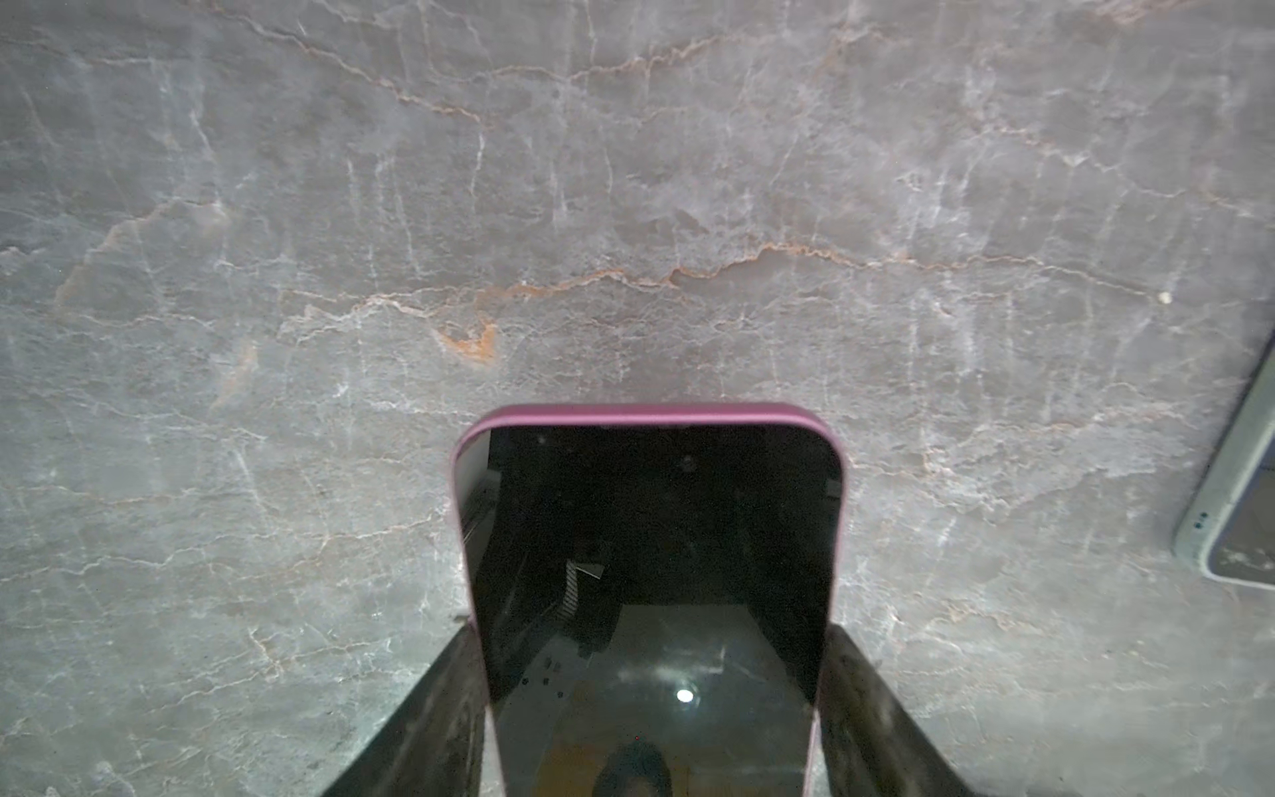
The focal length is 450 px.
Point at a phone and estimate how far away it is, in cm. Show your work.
Pixel: (635, 602)
Edges: (472, 602), (831, 600)
Apparent size = sqrt((831 - 472)**2 + (602 - 600)**2) = 359 px
Physical size ~ 7.3 cm
Depth = focal length * physical size / apparent size = 450 * 7.3 / 359 = 9.2 cm
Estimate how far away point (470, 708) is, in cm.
8.1
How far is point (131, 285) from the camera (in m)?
0.14
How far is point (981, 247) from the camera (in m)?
0.15
